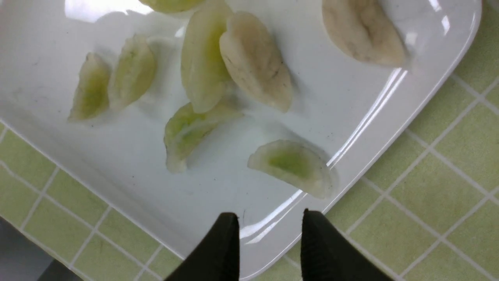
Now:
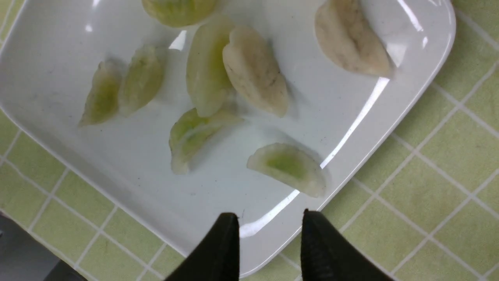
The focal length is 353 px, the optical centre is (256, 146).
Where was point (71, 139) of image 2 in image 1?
[60, 136]
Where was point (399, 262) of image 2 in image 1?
[409, 264]
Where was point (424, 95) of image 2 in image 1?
[441, 87]
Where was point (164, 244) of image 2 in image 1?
[161, 245]
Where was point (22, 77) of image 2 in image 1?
[5, 69]
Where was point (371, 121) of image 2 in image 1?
[383, 116]
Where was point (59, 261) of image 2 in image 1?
[52, 261]
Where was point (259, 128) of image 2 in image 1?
[260, 124]
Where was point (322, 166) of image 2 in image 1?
[328, 164]
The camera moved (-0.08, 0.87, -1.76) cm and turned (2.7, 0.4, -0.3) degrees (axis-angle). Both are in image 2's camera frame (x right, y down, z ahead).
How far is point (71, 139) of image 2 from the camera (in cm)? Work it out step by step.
Match in image 1: (60, 136)
Lens distortion: small
Corrected for the turn = (60, 136) rotated by (-2.7, -0.4, 0.3) degrees = (57, 152)
Parallax in x = 57 - 71 = -14 px
Pixels from centre = 57 - 256 = -199 px
Depth = (focal length × move right - pixels from centre × move ahead) / parallax = (353 × (-0.08) - (-199) × (-1.76)) / (-14) = (-28.24 - 350.24) / (-14) = -378.48 / (-14) = 27.0 cm
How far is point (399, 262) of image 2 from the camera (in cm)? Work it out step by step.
Match in image 1: (409, 264)
Lens distortion: small
Corrected for the turn = (409, 264) rotated by (-2.7, -0.4, 0.3) degrees = (408, 283)
Parallax in y = 283 - 262 = 21 px
Pixels from centre = 283 - 146 = 137 px
Depth = (focal length × move down - pixels from centre × move ahead) / parallax = (353 × 0.87 - 137 × (-1.76)) / 21 = (307.11 - (-241.12)) / 21 = 548.23 / 21 = 26.1 cm
